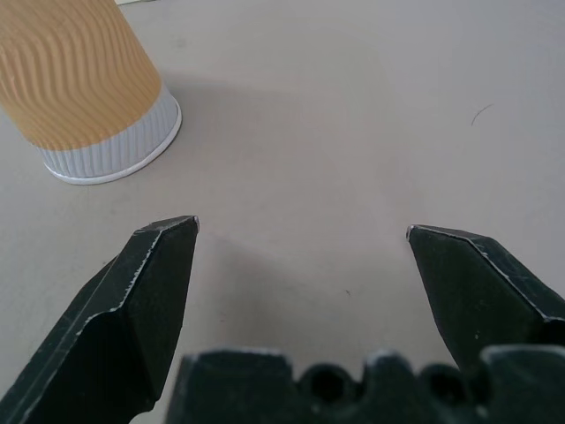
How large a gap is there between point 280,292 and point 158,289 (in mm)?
53

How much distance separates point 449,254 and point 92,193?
142 millimetres

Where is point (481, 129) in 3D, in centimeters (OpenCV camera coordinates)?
(9.0, -3.6, 15.1)

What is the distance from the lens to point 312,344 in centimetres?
10.2

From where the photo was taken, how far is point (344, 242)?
122mm

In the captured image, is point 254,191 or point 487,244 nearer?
point 487,244

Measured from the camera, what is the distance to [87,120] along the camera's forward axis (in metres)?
0.132

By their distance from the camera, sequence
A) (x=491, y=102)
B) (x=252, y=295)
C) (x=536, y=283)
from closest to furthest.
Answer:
(x=536, y=283) < (x=252, y=295) < (x=491, y=102)

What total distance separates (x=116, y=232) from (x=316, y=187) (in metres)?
0.080

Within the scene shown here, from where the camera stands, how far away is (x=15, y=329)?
0.113 meters

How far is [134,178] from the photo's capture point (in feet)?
0.503

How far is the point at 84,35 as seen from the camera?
0.388ft

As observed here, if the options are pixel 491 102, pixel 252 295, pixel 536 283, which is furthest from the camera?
pixel 491 102

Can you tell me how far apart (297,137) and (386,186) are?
46 millimetres

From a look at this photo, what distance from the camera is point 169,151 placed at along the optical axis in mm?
162

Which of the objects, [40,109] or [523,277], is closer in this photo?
[523,277]

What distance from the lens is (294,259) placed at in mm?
121

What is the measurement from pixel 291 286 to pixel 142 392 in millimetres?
59

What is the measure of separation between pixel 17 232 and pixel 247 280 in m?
0.101

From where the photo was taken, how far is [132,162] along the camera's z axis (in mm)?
151

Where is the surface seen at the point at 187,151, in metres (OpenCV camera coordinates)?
(-0.041, -0.027, 0.160)

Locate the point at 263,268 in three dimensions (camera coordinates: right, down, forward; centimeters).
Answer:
(-0.5, 2.0, 12.0)
